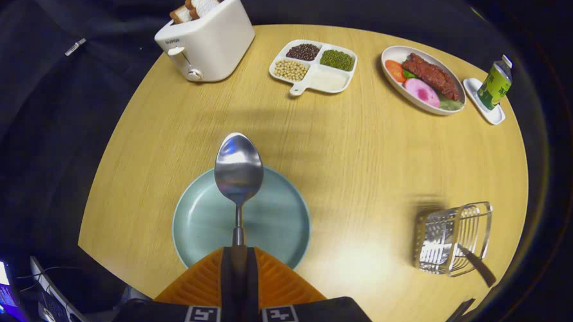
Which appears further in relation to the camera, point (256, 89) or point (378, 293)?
point (256, 89)

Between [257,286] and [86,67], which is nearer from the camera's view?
[257,286]

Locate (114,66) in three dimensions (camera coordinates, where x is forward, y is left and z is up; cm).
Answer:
(54.7, 64.7, 45.9)

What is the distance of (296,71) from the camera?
381mm

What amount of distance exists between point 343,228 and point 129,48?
39.20 inches

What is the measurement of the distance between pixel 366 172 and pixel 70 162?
2.790 ft

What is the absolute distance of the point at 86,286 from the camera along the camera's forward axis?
0.399 metres

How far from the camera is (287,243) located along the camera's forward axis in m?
0.269

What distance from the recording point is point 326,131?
33.7 centimetres

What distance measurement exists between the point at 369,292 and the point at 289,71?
0.450 meters

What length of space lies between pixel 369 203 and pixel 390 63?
0.337 metres

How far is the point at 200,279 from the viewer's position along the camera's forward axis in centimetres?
8.8

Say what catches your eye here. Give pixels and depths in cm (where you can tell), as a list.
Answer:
- dark handle (478, 264)
- worktop (365, 154): 31.3 cm
- blue-green plate (276, 225): 28.2 cm
- food plate (423, 80)
- spoon (238, 170): 15.1 cm
- green bottle (494, 84)

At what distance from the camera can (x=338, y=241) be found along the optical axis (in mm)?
266

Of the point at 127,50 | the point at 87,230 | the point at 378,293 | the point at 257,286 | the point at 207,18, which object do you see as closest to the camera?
the point at 257,286

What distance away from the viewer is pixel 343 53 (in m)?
0.393

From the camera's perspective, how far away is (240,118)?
36.9 centimetres

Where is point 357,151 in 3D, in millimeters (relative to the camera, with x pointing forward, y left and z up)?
(318, -112, 18)
